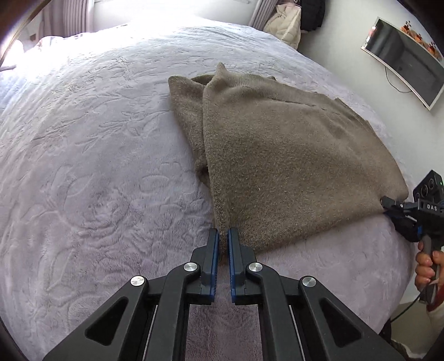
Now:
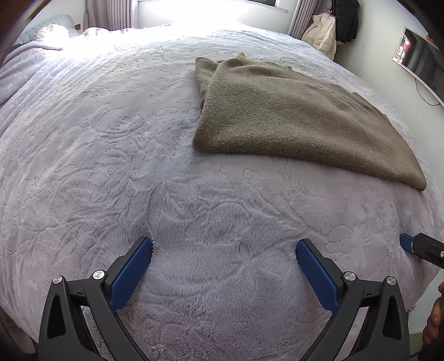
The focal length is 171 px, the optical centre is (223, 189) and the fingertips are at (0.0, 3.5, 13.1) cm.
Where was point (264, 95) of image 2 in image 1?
[272, 150]
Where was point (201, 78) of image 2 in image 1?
[185, 117]
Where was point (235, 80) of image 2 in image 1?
[233, 126]
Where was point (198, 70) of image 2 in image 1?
[177, 99]
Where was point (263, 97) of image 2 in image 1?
[272, 154]
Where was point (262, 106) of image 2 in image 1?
[274, 172]
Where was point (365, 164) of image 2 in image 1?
[367, 213]
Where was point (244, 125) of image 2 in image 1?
[260, 217]
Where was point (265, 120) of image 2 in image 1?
[280, 198]
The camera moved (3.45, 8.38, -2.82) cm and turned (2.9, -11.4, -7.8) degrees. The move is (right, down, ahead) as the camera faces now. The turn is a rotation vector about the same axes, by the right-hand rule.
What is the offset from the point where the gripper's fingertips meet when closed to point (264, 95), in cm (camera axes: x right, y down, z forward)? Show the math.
Match in image 1: (272, 150)
Lens distortion: too large to triangulate
Depth by eye ≈ 17.6 cm
Right of the camera ≈ 4.9 cm
Down from the camera ≈ -11.0 cm
From the fingertips = (right, down, depth) − fingertips = (4.9, -11.0, 17.6) − (0.0, 3.5, 13.1) = (4.9, -14.5, 4.5) cm
Would the fingertips close on that exact spot? no
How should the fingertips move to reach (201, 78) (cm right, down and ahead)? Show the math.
Match in image 1: (185, 117)
Lens distortion: too large to triangulate
Depth by eye ≈ 19.9 cm
Right of the camera ≈ -3.0 cm
Down from the camera ≈ -15.3 cm
From the fingertips = (right, down, depth) − fingertips = (-3.0, -15.3, 19.9) − (0.0, 3.5, 13.1) = (-3.0, -18.8, 6.8) cm
Would the fingertips close on that exact spot? no
